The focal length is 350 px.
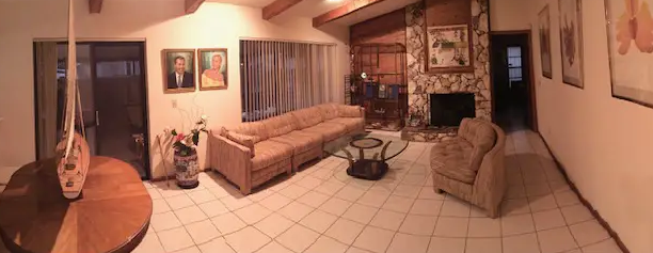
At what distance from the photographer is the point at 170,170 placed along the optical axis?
4282 millimetres

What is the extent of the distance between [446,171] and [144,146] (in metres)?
3.40

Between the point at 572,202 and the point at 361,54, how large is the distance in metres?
4.95

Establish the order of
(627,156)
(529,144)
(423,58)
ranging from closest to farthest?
1. (627,156)
2. (529,144)
3. (423,58)

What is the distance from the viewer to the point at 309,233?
2591 millimetres

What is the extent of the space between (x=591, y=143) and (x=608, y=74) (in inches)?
27.6

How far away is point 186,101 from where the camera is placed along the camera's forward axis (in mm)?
4308

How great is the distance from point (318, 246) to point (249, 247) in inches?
18.4

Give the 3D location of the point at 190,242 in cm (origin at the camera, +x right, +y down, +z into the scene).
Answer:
(-96, 82, 250)

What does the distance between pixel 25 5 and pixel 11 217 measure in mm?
2873

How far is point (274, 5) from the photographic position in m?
4.80

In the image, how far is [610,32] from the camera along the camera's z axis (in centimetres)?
224

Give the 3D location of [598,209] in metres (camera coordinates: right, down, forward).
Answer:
(2.09, 0.64, 2.69)

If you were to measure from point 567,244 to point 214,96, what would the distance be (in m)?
3.94

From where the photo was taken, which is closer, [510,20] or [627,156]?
[627,156]

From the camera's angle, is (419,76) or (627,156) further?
(419,76)

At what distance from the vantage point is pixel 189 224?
2866mm

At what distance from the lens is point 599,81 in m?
2.64

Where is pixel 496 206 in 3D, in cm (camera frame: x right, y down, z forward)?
(138, 65, 285)

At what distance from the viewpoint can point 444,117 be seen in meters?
6.34

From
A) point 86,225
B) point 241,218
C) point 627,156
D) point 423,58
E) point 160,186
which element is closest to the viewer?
point 86,225

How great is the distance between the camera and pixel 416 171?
422 centimetres
